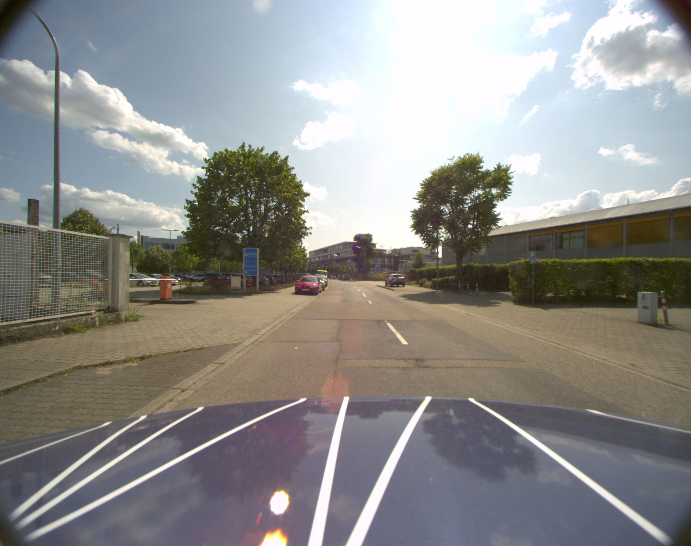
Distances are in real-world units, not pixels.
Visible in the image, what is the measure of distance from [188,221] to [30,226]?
14.9 metres

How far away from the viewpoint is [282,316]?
31.6ft

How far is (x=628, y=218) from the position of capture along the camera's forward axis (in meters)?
22.9

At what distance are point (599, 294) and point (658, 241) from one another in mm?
17210

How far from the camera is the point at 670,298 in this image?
12078mm

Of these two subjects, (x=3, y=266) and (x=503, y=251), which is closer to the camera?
(x=3, y=266)

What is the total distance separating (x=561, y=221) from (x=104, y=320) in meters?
40.2

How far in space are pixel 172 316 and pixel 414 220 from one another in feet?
66.8

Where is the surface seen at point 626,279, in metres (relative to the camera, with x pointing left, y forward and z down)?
(-13.61, 11.83, 0.19)

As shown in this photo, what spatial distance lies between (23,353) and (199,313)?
15.6ft

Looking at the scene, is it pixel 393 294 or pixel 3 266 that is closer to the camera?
pixel 3 266

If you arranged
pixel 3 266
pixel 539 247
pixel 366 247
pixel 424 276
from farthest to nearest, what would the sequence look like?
pixel 366 247 > pixel 539 247 > pixel 424 276 > pixel 3 266

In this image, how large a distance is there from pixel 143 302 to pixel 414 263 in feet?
167

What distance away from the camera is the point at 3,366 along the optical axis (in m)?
3.95

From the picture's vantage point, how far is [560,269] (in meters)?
11.9

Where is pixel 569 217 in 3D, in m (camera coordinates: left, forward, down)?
(-27.75, 30.20, -7.21)

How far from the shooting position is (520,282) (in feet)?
41.1

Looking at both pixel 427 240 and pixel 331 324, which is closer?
pixel 331 324

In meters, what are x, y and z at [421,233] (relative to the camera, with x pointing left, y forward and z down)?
(-6.99, 22.72, -3.93)

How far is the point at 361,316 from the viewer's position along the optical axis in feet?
33.6

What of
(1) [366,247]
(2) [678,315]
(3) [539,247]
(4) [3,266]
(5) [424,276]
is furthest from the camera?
(1) [366,247]

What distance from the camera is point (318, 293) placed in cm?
2072

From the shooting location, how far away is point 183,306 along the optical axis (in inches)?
415
